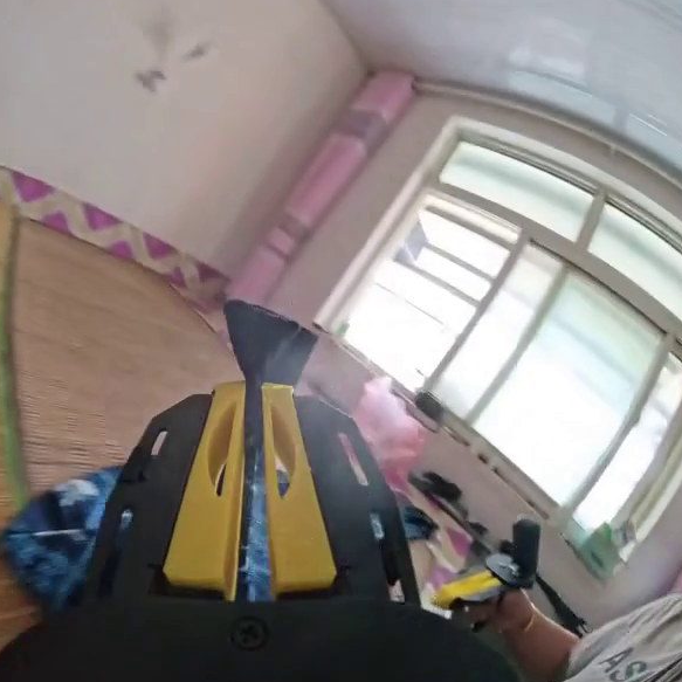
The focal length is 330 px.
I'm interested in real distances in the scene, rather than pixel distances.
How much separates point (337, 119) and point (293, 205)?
3.394 feet

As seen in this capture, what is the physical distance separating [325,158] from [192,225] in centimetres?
120.4

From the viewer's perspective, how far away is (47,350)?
0.546m

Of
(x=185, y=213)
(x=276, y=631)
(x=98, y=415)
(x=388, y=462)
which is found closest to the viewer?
(x=276, y=631)

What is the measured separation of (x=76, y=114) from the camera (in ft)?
4.270

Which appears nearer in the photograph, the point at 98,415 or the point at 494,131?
the point at 98,415

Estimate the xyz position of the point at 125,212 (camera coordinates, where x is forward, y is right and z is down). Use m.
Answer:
(1.834, -1.394, -0.930)

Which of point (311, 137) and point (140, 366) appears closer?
point (140, 366)

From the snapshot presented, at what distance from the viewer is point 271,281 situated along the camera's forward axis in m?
2.594

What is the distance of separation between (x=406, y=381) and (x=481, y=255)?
105.3cm

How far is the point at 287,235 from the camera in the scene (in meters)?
2.520

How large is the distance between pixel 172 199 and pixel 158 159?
0.311 m

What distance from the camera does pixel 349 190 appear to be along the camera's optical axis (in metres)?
2.596

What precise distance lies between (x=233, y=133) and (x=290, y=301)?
136.6 cm

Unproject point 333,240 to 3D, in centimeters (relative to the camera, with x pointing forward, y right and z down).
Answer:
(253.4, -3.5, -77.8)

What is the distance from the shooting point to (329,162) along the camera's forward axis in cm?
249.8

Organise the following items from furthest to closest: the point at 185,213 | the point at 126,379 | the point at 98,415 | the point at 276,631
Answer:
the point at 185,213 → the point at 126,379 → the point at 98,415 → the point at 276,631

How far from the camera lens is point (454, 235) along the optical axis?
7.953 ft

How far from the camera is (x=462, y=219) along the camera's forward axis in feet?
7.991

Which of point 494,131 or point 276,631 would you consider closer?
point 276,631

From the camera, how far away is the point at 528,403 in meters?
1.935

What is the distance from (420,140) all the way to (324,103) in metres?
0.874

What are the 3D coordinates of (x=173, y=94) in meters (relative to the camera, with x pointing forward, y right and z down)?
(1.683, -0.982, -1.705)
